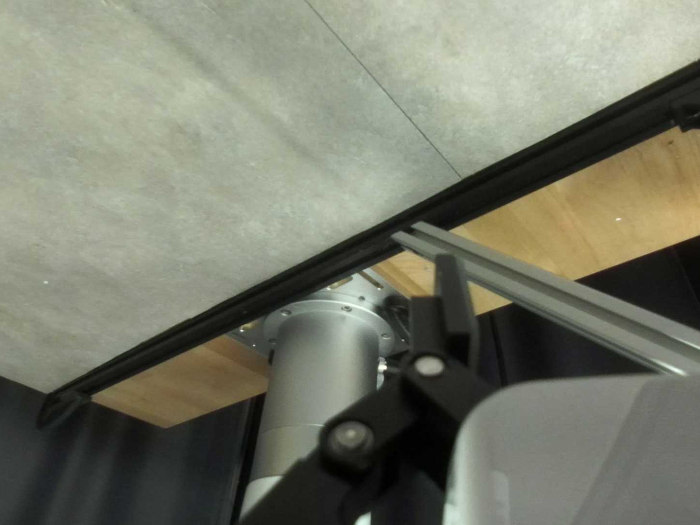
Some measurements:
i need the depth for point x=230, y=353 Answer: I'd estimate 557mm.
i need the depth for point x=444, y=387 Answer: I'd estimate 100mm.
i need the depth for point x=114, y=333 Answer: I'd estimate 544mm.
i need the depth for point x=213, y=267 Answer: I'd estimate 446mm.
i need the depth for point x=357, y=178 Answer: I'd estimate 354mm.
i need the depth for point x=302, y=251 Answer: I'd estimate 420mm.
